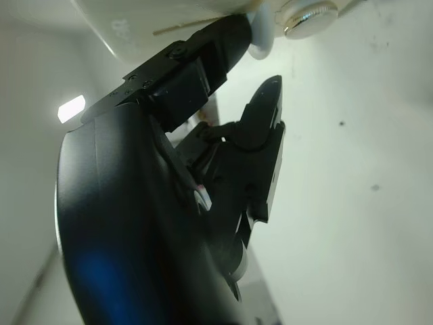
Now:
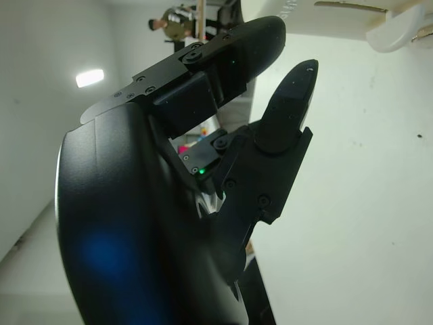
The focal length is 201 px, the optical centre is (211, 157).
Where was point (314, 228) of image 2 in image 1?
[272, 241]
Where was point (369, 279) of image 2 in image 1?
[324, 292]
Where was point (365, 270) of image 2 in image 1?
[318, 283]
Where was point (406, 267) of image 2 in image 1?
[347, 281]
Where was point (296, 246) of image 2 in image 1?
[267, 258]
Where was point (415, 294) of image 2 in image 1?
[364, 310]
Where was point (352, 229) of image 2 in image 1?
[296, 242]
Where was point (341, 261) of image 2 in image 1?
[300, 274]
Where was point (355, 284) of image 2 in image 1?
[317, 297]
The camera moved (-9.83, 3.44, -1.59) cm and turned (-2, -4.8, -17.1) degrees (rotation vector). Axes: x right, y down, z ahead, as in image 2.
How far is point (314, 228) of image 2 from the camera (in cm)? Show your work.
Same point in image 1: (272, 241)
Lens distortion: small
Without the rotation = (272, 241) rotated by (2, 4.8, 17.1) degrees = (263, 252)
Disparity in x = 263 - 314 = -51 px
Pixels from centre = 263 - 211 = 52 px
Depth = (focal length * move right - pixels from centre * move ahead) / disparity = (201 * (-9.83) - 52 * (-1.59)) / (-51) = (-1975.83 - (-82.68)) / (-51) = -1893.15 / (-51) = 37.1 cm
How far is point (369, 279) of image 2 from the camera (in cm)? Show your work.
Same point in image 1: (324, 292)
Lens distortion: small
Without the rotation = (324, 292) rotated by (2, 4.8, 17.1) degrees = (298, 317)
Disparity in x = 298 - 369 = -71 px
Pixels from centre = 298 - 211 = 87 px
Depth = (focal length * move right - pixels from centre * move ahead) / disparity = (201 * (-9.83) - 87 * (-1.59)) / (-71) = (-1975.83 - (-138.33)) / (-71) = -1837.5 / (-71) = 25.9 cm
